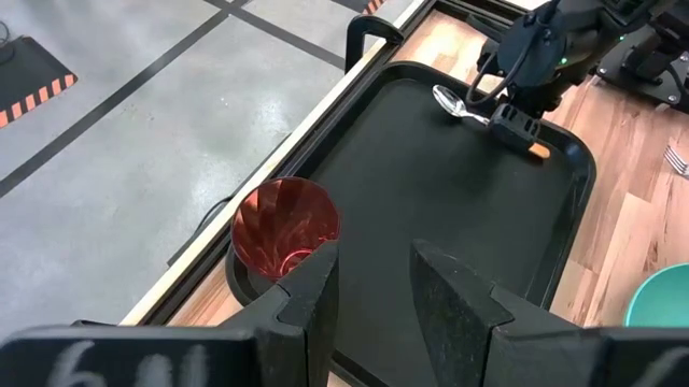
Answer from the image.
Input: Tell me if the spot at pixel column 291, row 98 is farther away than the spot at pixel column 535, row 29. True or false?
Output: true
Input: Tell me if the spot at pixel column 29, row 261 is farther away than the spot at pixel column 506, row 71. True or false?
Output: true
Input: Tell me if the spot at pixel column 193, row 22 is farther away than the spot at pixel column 138, row 321. True or false?
Output: true
